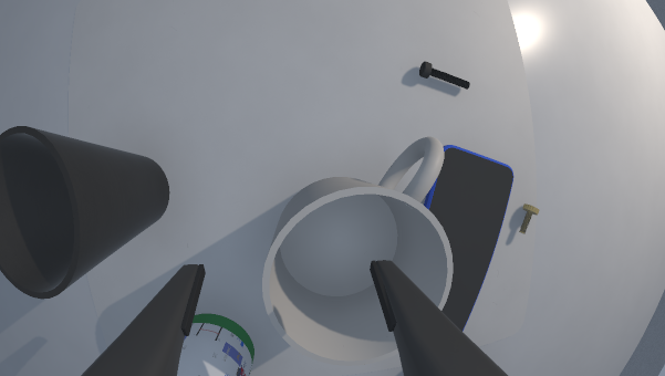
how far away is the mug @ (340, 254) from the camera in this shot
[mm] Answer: 204 millimetres
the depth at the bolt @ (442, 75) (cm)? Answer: 19.8 centimetres
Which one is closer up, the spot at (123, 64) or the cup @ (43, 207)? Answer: the cup @ (43, 207)
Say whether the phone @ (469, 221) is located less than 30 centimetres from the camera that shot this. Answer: yes
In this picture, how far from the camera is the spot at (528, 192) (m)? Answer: 0.223 metres
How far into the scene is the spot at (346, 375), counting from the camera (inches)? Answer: 8.6 inches
